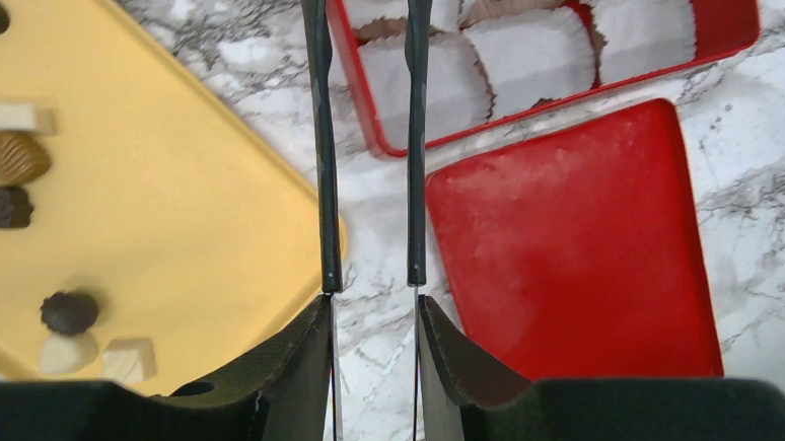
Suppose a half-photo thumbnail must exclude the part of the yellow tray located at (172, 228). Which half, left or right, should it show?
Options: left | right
right
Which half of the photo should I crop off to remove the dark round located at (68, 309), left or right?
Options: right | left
left
